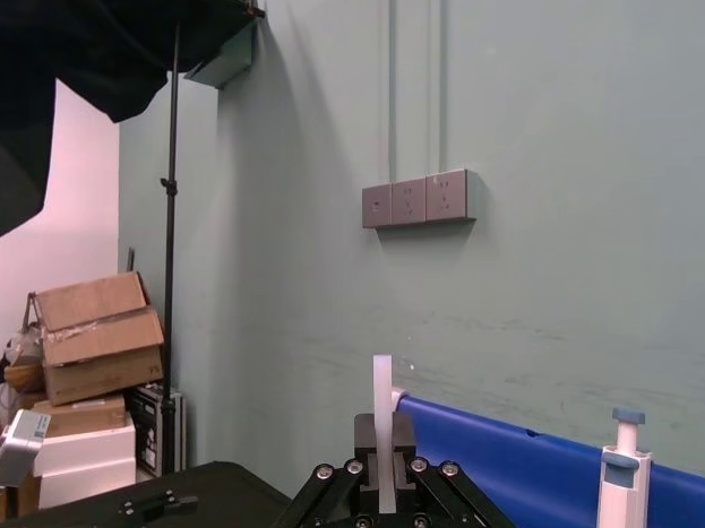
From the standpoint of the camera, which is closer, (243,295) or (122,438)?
(243,295)

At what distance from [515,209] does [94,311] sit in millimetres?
1537

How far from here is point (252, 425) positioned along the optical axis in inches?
53.21

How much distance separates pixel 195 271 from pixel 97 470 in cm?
74.6

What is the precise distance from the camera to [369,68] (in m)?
0.997

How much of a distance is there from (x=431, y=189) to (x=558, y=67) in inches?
10.91

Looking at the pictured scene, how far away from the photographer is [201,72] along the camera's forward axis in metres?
1.419

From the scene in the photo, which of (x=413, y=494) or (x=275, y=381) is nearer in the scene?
(x=413, y=494)

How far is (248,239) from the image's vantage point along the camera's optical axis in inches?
54.03

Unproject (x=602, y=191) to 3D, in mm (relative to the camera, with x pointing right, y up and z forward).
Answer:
(366, 106, 646)

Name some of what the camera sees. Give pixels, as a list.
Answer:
- rod (383, 420)

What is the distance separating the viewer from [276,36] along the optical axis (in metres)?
1.265

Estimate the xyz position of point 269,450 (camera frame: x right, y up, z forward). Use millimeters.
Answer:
(-239, -541, 1282)

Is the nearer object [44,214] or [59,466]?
[59,466]

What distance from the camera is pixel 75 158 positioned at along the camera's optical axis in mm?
2247

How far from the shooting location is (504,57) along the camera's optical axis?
0.760 meters

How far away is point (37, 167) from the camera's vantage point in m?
1.124

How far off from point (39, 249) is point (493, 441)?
2454mm
